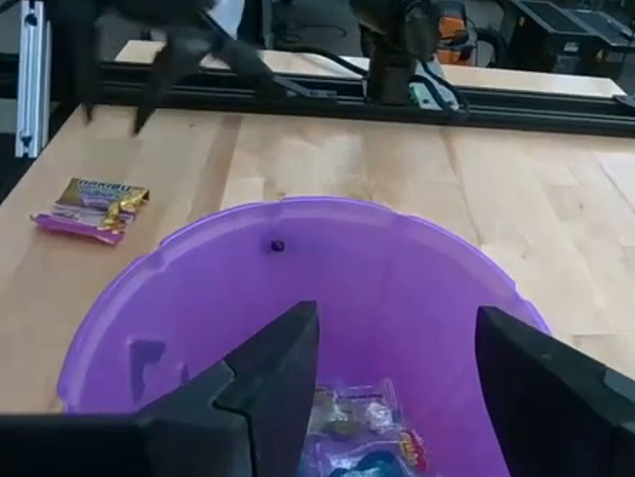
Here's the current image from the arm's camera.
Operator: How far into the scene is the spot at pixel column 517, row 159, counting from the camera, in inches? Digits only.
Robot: 20.2
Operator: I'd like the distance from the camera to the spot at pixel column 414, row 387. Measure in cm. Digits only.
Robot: 26.6
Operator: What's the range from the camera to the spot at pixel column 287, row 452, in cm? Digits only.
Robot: 7.8
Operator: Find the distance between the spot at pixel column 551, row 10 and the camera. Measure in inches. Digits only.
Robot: 81.0
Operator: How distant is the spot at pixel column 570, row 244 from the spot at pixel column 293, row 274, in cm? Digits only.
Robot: 29.8
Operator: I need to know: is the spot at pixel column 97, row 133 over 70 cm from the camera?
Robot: No
